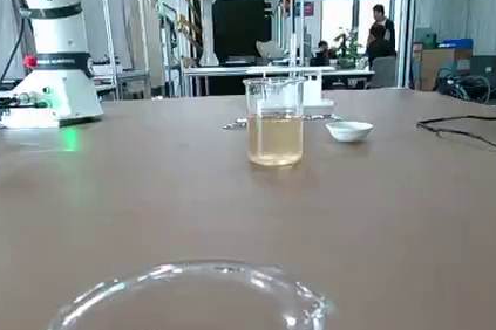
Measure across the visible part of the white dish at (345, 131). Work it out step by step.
Actual size ≈ 5.7 cm
Opposite edges: (330, 131), (369, 131)
Apparent size = 369 − 330 = 39 px
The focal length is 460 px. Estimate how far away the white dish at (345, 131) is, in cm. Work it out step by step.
Depth = focal length × actual size / apparent size = 460 × 5.7 / 39 = 67.2 cm
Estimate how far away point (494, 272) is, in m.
0.27
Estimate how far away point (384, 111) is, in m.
1.03
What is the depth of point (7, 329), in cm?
23.0
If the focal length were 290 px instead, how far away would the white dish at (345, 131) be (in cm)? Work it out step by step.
Depth = focal length × actual size / apparent size = 290 × 5.7 / 39 = 42.4 cm
